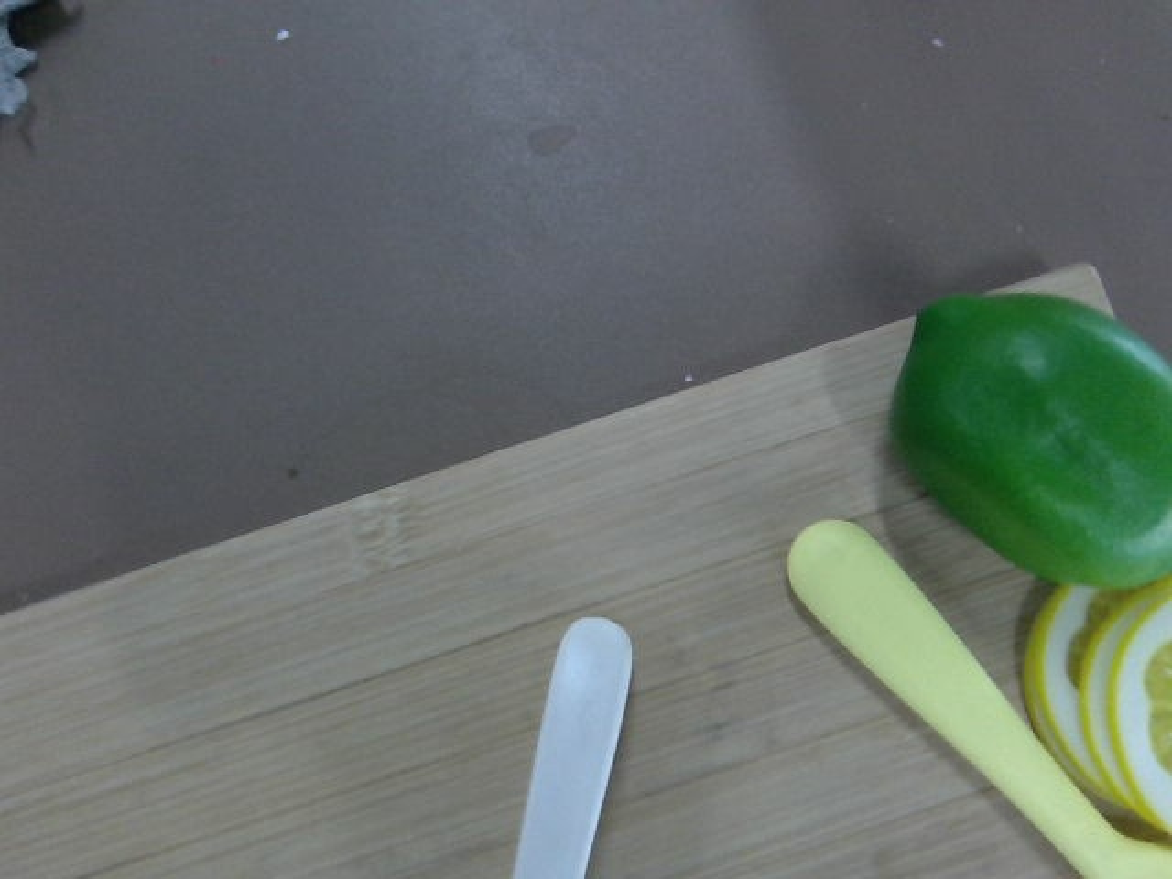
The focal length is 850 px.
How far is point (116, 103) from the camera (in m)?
0.235
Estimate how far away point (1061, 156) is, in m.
0.230
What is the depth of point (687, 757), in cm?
19.4
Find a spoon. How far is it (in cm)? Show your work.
Location: (592, 667)
Endpoints: (537, 743), (612, 759)
Apparent size = √((612 − 537)² + (759 − 743)²) = 77 px
True size ≈ 1.6 cm
Depth = focal length × true size / apparent size = 850 × 1.6 / 77 = 17.7 cm
